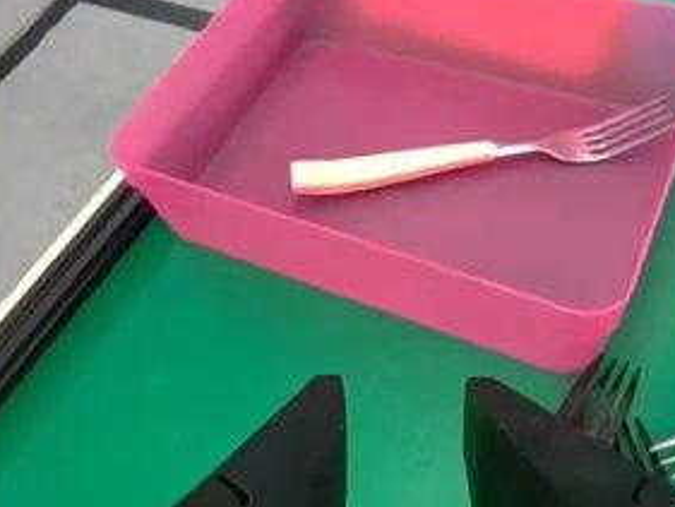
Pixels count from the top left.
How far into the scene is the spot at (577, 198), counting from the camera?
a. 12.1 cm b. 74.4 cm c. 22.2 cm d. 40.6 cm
d
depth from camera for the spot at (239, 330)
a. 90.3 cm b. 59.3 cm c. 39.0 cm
c
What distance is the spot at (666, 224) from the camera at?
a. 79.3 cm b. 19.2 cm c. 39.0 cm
c
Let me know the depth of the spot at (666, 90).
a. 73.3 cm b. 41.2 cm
b
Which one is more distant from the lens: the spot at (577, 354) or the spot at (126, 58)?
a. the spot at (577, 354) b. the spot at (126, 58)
b
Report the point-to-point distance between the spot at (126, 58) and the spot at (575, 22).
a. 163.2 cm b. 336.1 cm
a
